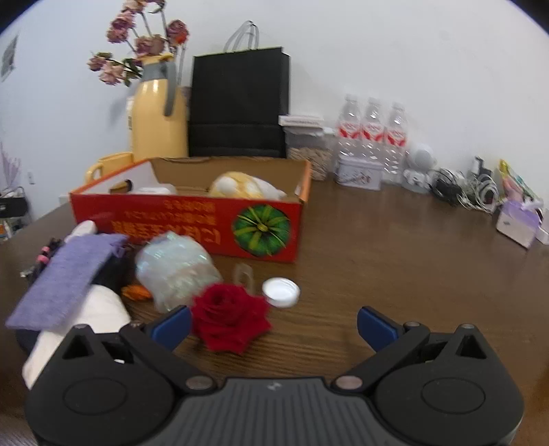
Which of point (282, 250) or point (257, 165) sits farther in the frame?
point (257, 165)

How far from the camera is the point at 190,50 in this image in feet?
1.910

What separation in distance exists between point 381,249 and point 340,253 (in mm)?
62

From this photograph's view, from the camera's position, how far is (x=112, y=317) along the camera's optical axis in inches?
6.20

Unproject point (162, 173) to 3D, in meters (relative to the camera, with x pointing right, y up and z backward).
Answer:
(-0.234, 0.154, -0.479)

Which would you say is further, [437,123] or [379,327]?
[437,123]

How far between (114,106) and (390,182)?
3.280ft

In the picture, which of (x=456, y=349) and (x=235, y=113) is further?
(x=235, y=113)

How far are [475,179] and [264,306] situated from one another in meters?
0.694

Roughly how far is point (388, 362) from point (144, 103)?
61.8 cm

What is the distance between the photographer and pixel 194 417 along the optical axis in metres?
0.043

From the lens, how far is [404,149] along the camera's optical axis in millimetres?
570

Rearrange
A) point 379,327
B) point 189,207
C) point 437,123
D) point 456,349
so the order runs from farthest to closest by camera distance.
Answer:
point 437,123
point 189,207
point 379,327
point 456,349

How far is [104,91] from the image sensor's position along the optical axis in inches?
27.24

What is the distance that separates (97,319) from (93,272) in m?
0.046

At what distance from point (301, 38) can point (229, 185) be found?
1.886 feet

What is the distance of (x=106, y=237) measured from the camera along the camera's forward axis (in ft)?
0.751

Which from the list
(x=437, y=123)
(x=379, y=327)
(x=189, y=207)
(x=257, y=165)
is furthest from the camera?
(x=437, y=123)

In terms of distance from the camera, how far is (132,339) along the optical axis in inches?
2.88

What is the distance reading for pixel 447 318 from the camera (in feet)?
0.666

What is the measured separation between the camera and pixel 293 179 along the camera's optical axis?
452 millimetres

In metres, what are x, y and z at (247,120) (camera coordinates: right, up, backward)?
(-0.069, 0.312, -0.569)

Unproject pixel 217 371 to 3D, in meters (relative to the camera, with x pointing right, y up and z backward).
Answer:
(-0.040, -0.085, -0.158)
